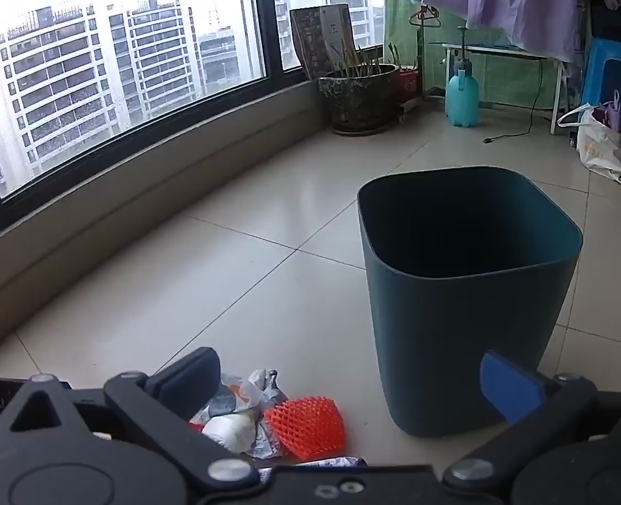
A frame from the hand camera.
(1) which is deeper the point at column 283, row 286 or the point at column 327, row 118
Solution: the point at column 327, row 118
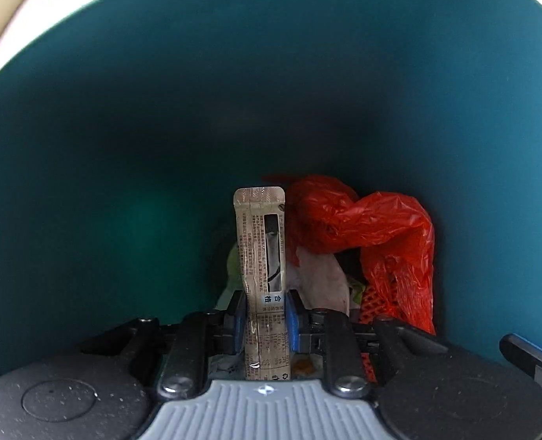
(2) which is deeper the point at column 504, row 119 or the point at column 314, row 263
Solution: the point at column 314, row 263
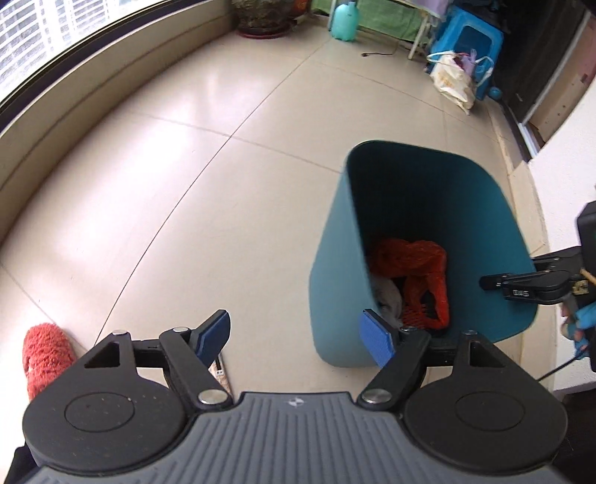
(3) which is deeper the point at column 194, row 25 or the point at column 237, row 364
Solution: the point at column 194, row 25
